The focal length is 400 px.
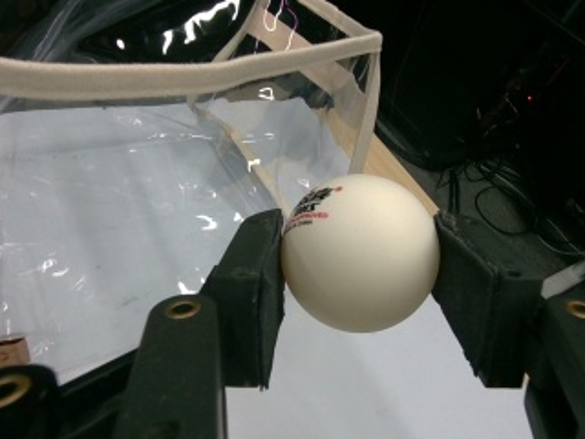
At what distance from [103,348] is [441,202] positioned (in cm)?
143.3

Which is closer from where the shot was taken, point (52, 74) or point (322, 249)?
point (322, 249)

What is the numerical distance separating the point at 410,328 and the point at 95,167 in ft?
1.053

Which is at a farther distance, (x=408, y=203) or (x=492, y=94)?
(x=492, y=94)

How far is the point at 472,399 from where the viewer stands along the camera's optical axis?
31.9 centimetres

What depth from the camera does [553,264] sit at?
144.6 cm

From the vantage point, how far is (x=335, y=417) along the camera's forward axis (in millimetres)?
284

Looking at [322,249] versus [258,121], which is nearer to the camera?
[322,249]

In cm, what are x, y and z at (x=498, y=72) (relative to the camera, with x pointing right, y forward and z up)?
(73.6, 135.4, 52.7)

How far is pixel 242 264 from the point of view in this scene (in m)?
0.077

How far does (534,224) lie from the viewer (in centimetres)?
155.5

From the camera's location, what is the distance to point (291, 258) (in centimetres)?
9.2

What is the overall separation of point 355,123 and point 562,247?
1.623 meters

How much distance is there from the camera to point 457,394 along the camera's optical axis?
319mm

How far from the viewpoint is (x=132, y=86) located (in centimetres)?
12.6

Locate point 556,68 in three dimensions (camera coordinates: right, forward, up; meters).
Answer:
(1.104, 1.558, 0.631)

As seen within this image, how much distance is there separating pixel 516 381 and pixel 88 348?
0.902ft

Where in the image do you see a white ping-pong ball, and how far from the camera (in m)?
(361,253), 0.085 m
